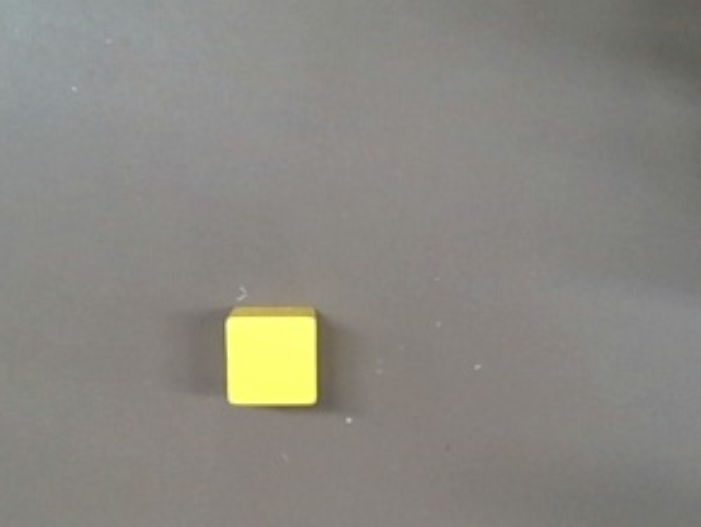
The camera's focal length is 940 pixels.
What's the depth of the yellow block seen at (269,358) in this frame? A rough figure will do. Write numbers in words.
fifty-one centimetres
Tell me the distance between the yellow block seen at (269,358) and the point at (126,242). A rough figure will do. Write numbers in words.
twelve centimetres
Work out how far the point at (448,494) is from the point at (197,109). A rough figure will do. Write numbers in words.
twenty-eight centimetres
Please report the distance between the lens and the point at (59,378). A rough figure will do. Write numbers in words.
fifty-six centimetres
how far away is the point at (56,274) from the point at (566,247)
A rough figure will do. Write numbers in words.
thirty-one centimetres
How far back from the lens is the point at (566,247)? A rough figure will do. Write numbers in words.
fifty-six centimetres
